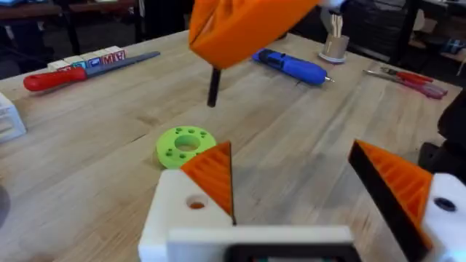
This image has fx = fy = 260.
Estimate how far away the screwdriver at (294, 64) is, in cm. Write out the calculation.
True span ≈ 4.1 cm
Endpoints: (291, 75), (296, 58)
Span in the image = √((296 - 291)² + (75 - 58)²) = 18 px
Distance = focal length · true span / span in the image = 260 · 4.1 / 18 = 59.2 cm
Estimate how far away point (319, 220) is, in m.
0.337
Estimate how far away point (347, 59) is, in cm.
80.8
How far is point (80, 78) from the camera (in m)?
0.525
